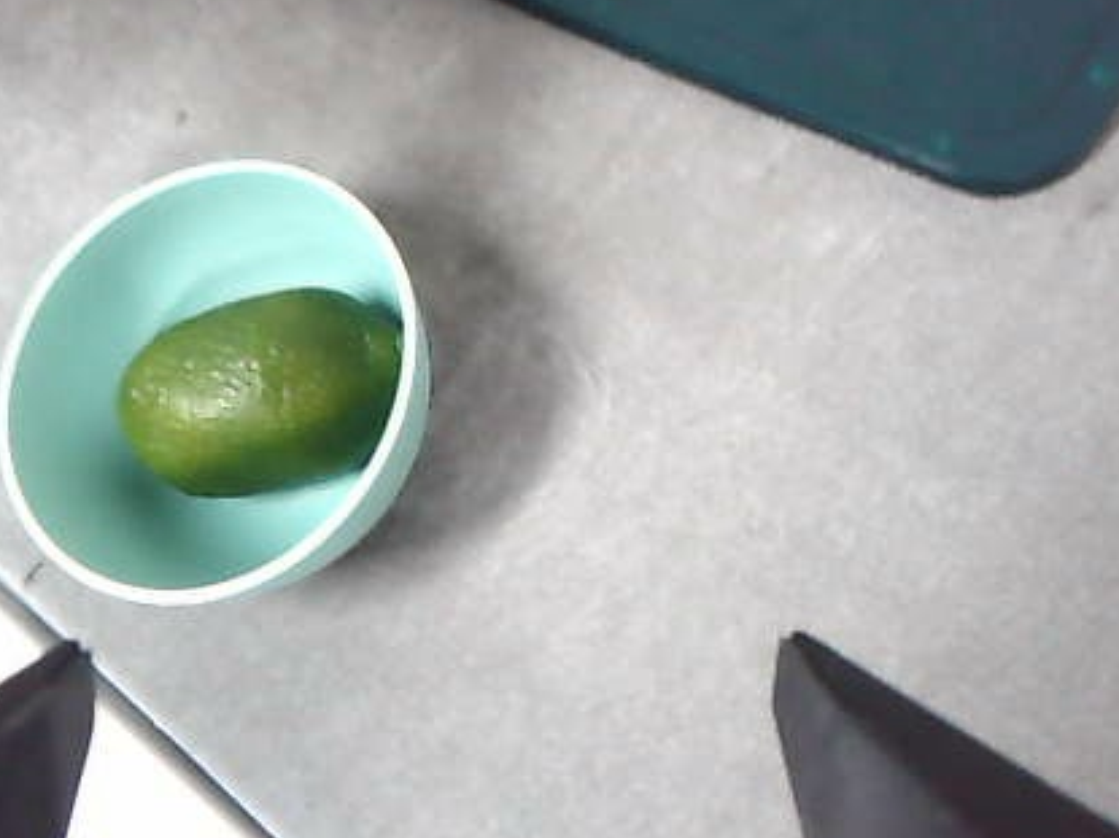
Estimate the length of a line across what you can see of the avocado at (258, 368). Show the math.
Physical span: about 5.1 cm
Endpoints: (246, 300), (280, 488)
Span in pixels = sqrt((280 - 246)^2 + (488 - 300)^2) = 191 px
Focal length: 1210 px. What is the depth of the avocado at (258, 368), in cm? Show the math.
Depth = focal length * physical span / span in pixels = 1210 * 5.1 / 191 = 32.3 cm
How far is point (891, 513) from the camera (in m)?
0.297
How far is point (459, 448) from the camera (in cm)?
34.1
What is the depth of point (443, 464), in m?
0.341
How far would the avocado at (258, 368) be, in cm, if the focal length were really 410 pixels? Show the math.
Depth = focal length * physical span / span in pixels = 410 * 5.1 / 191 = 10.9 cm
